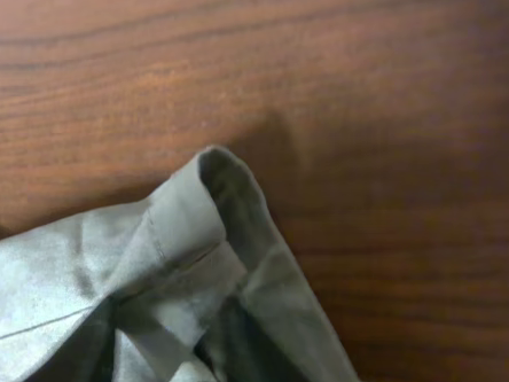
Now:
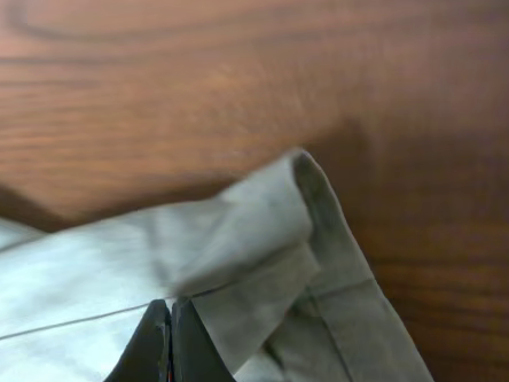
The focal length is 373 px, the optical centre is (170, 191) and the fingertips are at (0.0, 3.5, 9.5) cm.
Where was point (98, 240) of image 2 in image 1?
[25, 250]
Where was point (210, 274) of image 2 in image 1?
[128, 279]
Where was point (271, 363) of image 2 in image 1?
[200, 365]
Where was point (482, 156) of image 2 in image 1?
[398, 141]
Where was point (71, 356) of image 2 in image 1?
[5, 372]
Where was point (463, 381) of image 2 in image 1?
[386, 368]
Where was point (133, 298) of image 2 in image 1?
[59, 308]
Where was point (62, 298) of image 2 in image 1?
out of view
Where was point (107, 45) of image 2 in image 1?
[42, 48]
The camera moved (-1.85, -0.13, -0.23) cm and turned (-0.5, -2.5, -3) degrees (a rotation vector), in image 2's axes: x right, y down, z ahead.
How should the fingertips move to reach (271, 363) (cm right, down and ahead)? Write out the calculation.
Match in image 1: (200, 365)
Lens distortion: small
With the camera's turn undone = (200, 365) rotated by (0.5, 2.5, 3) degrees = (207, 363)
Disparity in x = 207 - 271 = -64 px
Pixels from centre = 207 - 170 = 37 px
Depth = (focal length × move right - pixels from centre × move ahead) / disparity = (373 × (-1.85) - 37 × (-0.23)) / (-64) = (-690.05 - (-8.51)) / (-64) = -681.54 / (-64) = 10.6 cm
Right of the camera = (x - centre x) × depth / focal length = (271 - 170) × 10.6 / 373 = 2.9 cm
Down from the camera = (y - centre y) × depth / focal length = (363 - 191) × 10.6 / 373 = 4.9 cm
Offset = (right, down, depth) - fingertips = (2.9, 4.9, 10.6) - (0.0, 3.5, 9.5) = (2.9, 1.4, 1.1) cm
Would closing now pinch that exact spot? maybe
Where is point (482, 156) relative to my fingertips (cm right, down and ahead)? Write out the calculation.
Match in image 1: (398, 141)
Lens distortion: small
With the camera's turn undone = (398, 141) rotated by (0.5, 2.5, 3) degrees = (424, 149)
Disparity in x = 424 - 482 = -58 px
Pixels from centre = 424 - 170 = 254 px
Depth = (focal length × move right - pixels from centre × move ahead) / disparity = (373 × (-1.85) - 254 × (-0.23)) / (-58) = (-690.05 - (-58.42)) / (-58) = -631.63 / (-58) = 10.9 cm
Right of the camera = (x - centre x) × depth / focal length = (482 - 170) × 10.9 / 373 = 9.1 cm
Down from the camera = (y - centre y) × depth / focal length = (156 - 191) × 10.9 / 373 = -1.0 cm
Offset = (right, down, depth) - fingertips = (9.1, -1.0, 10.9) - (0.0, 3.5, 9.5) = (9.1, -4.5, 1.4) cm
Would closing now pinch that exact spot? no
